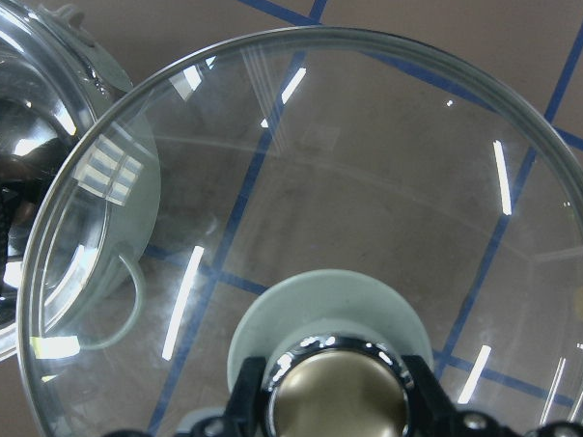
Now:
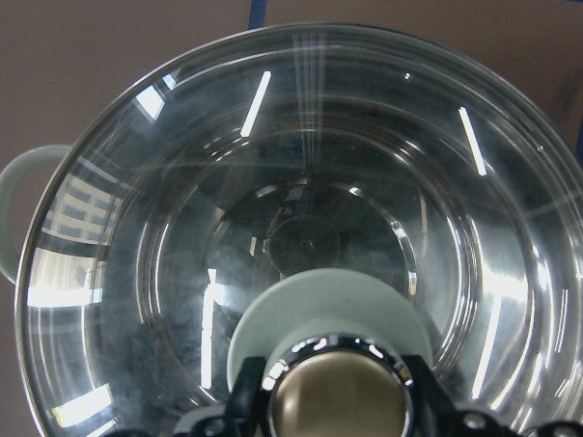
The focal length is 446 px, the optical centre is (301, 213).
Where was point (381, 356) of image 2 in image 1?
moved
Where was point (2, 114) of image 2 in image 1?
out of view
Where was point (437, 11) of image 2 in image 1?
out of view
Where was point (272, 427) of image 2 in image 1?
moved
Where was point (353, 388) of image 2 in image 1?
moved
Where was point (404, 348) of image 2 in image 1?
moved
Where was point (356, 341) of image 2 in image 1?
moved
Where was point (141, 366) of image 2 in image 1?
out of view
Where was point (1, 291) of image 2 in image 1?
out of view
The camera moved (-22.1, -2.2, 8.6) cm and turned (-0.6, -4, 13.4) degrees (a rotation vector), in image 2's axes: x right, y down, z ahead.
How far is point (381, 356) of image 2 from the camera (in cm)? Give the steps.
Match in image 1: it moved, so can't triangulate
Depth ≈ 12.3 cm
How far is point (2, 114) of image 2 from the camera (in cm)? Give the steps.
Match in image 1: out of view, so can't triangulate
Depth ≈ 30.4 cm
